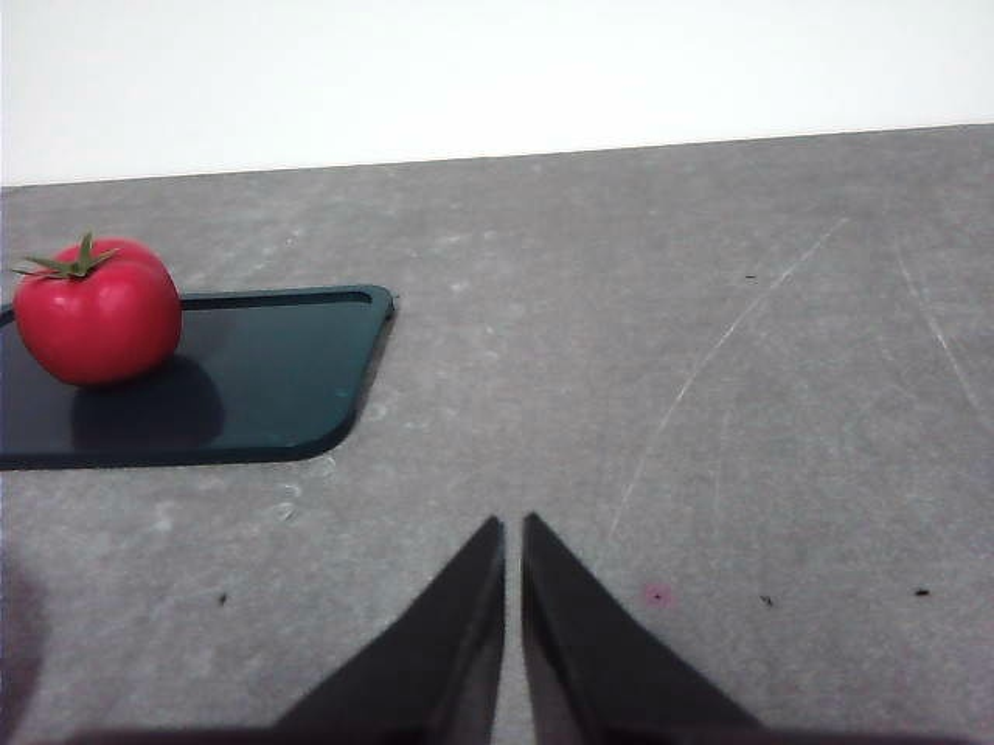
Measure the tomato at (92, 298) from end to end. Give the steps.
Actual size ≈ 7.8 cm
Opposite edges: (71, 247), (125, 377)
Size in pixels = sqrt((125 - 71)^2 + (377 - 247)^2) = 141 px
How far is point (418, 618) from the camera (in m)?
0.09
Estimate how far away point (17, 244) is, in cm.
58.2
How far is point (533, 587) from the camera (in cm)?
9.8
